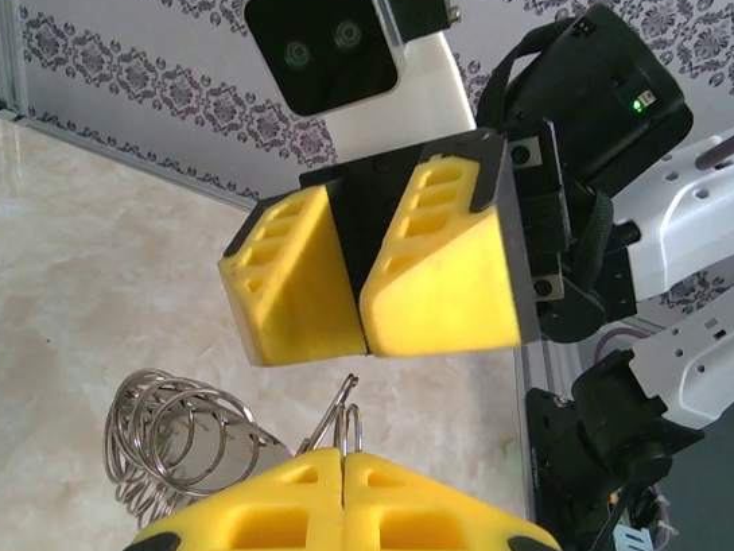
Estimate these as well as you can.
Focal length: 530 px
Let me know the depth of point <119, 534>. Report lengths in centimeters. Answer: 34.7cm
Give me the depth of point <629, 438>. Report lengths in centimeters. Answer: 41.1cm
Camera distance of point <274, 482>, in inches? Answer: 3.0in
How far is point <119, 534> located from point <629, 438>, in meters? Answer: 0.379m
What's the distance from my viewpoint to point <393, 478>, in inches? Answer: 3.1in
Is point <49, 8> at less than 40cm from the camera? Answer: no
